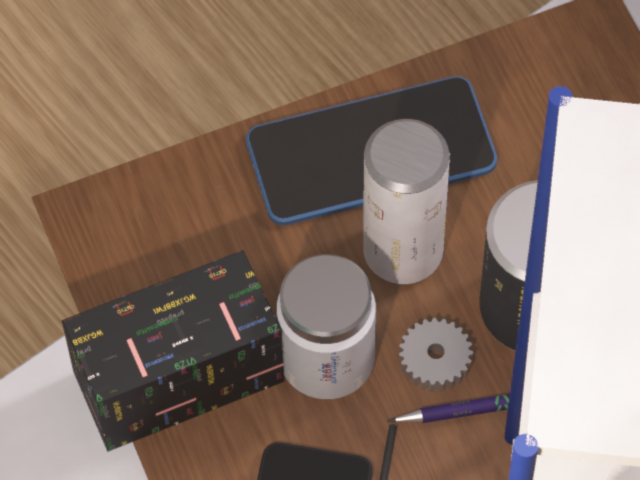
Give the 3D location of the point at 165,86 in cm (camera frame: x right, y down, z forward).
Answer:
(-16.3, -16.2, 273.3)

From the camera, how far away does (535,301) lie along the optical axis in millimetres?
1463

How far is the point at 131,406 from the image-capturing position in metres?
1.615

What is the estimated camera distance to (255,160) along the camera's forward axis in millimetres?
1748

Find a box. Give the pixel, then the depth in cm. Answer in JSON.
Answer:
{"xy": [175, 350], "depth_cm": 160.5}

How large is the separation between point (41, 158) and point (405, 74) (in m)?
0.972

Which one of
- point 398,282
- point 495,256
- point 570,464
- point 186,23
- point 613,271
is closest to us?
point 613,271

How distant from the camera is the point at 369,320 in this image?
161.3cm

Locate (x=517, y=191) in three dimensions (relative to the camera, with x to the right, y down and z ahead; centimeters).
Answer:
(12.3, -3.0, 161.9)

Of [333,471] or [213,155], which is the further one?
[213,155]

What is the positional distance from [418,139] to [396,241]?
0.079 metres

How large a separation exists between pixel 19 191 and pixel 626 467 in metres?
1.360

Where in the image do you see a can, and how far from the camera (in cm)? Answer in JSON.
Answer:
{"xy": [405, 200], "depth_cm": 160.5}

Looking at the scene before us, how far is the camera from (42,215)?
1740 millimetres

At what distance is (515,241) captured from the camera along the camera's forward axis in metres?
1.603

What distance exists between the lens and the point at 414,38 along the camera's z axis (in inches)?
108.54

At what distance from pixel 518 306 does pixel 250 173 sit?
230 millimetres

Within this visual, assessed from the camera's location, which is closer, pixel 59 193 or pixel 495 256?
pixel 495 256

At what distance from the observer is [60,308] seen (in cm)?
261.4
